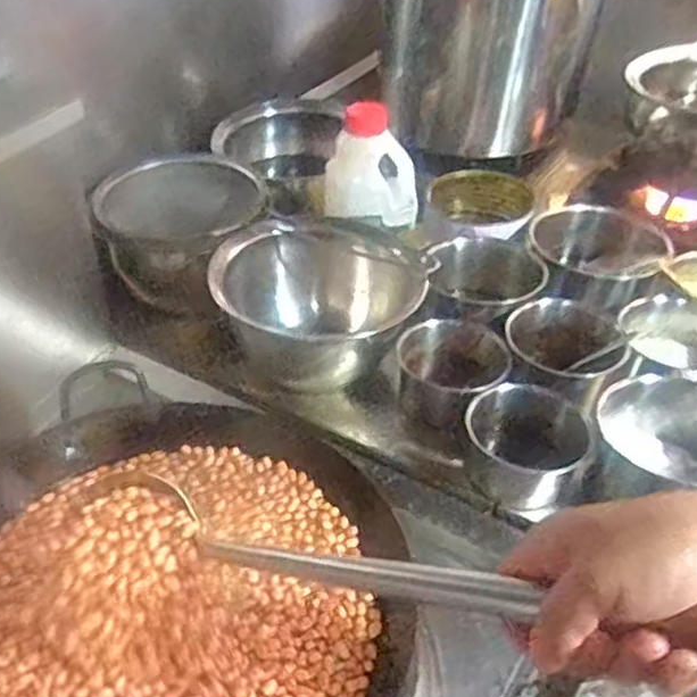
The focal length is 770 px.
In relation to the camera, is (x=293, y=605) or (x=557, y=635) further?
(x=293, y=605)

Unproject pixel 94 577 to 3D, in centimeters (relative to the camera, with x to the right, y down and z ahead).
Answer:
(-19.1, 17.2, 54.9)

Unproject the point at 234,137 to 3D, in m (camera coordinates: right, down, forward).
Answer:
(-0.195, -0.347, 1.302)

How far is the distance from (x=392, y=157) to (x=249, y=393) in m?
0.397

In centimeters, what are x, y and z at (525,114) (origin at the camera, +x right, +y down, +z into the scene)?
(30.3, -40.7, 146.1)

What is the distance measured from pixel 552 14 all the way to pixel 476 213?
0.337 meters

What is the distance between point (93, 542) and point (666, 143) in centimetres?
110.8

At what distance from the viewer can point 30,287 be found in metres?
1.236

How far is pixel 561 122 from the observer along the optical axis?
1.536 m

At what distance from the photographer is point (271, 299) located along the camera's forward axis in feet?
3.509

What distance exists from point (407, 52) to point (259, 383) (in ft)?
2.254

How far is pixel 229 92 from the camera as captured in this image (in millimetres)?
1532

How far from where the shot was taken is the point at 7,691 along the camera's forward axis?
21.77 inches

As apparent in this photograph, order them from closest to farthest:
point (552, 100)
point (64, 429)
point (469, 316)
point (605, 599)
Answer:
point (605, 599) → point (64, 429) → point (469, 316) → point (552, 100)

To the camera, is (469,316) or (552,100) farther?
(552,100)

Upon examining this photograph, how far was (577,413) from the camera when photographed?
929 millimetres

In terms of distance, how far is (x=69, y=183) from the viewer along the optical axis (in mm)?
1199

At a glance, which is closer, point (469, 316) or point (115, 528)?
point (115, 528)

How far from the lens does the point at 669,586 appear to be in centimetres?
33.9

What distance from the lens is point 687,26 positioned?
178.1 cm

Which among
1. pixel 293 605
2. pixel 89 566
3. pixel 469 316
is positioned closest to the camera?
pixel 89 566

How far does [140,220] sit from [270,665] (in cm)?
81.8

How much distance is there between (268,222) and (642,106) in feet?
2.086
